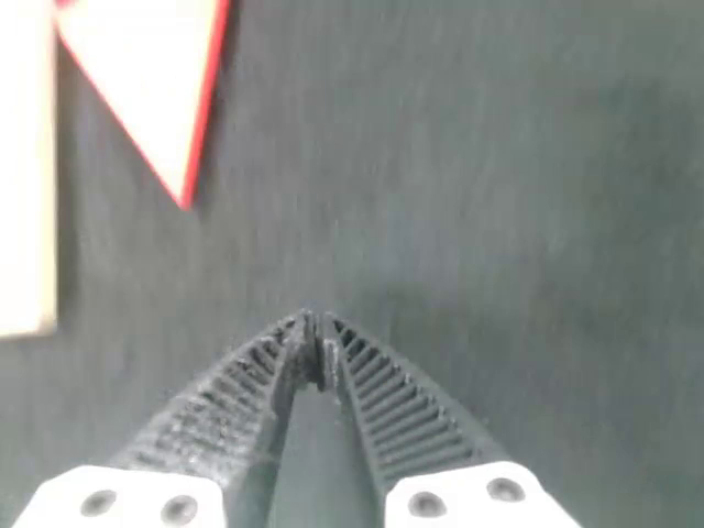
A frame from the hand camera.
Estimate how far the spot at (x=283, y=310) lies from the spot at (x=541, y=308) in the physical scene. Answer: about 2.9 in
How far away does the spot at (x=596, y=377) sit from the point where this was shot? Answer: about 5.5 in
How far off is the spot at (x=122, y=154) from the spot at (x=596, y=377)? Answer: about 6.0 in
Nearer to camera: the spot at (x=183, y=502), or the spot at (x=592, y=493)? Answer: the spot at (x=183, y=502)
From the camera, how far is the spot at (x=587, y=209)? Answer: about 5.8 in
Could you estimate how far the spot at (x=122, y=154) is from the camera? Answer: about 6.0 in
